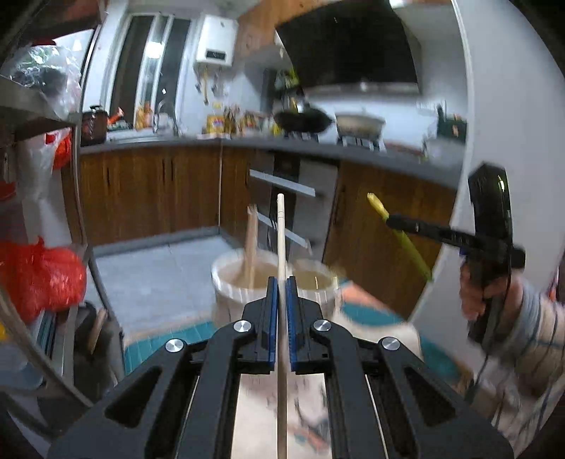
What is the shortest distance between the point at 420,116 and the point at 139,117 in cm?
208.9

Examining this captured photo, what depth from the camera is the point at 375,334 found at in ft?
1.012

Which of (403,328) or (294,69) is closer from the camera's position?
(403,328)

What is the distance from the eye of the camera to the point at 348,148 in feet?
2.100

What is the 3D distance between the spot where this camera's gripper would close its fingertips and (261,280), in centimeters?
13.3

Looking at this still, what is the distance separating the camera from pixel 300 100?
149.8cm

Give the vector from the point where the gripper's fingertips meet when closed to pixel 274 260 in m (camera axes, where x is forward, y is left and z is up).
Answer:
(0.120, 0.006, 0.001)

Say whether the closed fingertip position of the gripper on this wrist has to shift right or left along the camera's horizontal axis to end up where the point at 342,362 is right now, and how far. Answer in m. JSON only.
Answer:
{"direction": "right", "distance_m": 0.021}

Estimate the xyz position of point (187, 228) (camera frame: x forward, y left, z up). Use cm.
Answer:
(155.5, 70.4, 2.0)

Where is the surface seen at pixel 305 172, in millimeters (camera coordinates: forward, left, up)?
(849, -105, 239)

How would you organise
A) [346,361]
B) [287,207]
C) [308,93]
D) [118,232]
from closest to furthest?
[346,361]
[287,207]
[118,232]
[308,93]

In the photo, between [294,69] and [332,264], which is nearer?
[332,264]

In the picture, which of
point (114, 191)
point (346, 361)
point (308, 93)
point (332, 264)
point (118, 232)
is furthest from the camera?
point (308, 93)

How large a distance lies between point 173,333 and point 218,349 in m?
0.258

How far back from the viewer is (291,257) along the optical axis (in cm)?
102.0

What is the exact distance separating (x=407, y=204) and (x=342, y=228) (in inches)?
10.28

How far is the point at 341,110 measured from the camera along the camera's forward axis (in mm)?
1255

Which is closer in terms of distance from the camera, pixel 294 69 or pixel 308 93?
pixel 294 69

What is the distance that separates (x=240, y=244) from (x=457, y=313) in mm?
1308

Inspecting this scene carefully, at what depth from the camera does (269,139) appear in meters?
0.968

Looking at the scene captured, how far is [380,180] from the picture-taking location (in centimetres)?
59.9

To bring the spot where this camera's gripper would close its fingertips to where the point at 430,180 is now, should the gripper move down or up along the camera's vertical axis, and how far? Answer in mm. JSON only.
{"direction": "up", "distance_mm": 172}

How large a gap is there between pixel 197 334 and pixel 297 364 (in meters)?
0.261

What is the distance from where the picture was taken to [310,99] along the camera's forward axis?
1428mm

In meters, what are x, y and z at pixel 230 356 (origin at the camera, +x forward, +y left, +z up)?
(0.064, 0.017, -0.043)

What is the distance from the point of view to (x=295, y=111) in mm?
1011

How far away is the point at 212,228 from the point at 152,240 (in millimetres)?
492
